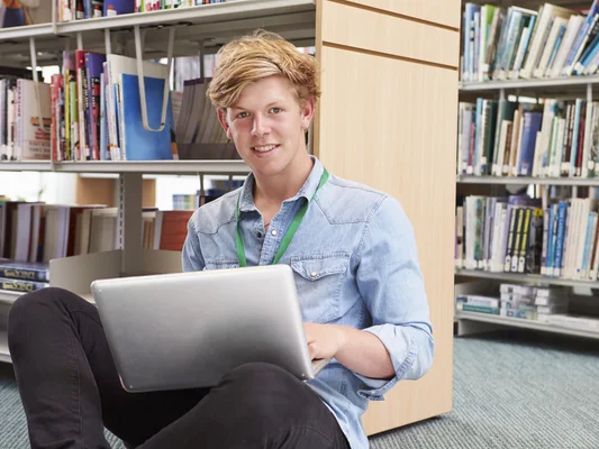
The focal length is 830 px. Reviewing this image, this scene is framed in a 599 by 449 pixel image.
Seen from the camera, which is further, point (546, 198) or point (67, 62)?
point (546, 198)

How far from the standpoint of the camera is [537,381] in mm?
2951

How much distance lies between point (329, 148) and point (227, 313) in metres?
1.02

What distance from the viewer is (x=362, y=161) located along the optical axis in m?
2.15

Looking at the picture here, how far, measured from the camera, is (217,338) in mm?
1122

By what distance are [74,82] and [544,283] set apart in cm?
218

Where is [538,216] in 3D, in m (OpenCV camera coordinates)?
(1.02, -0.04, 3.54)

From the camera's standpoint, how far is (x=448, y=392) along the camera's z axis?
2456 mm

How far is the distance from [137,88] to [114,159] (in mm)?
239

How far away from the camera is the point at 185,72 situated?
3464 mm

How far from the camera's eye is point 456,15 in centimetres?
240

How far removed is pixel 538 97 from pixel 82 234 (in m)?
2.27

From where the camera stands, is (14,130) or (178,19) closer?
(178,19)

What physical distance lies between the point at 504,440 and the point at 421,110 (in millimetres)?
938

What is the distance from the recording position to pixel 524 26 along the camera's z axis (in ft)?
11.7

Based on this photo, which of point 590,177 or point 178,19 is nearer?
point 178,19

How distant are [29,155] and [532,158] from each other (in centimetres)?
205

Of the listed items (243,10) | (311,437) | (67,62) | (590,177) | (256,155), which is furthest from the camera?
(590,177)

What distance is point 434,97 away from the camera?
235 centimetres

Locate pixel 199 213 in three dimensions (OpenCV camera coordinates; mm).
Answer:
(-185, -20, 1525)

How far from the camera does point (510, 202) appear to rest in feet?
11.9

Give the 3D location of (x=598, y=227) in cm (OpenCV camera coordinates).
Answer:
(122, 1, 338)

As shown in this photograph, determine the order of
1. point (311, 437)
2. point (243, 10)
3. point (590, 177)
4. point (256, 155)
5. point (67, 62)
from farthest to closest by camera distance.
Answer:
point (590, 177)
point (67, 62)
point (243, 10)
point (256, 155)
point (311, 437)
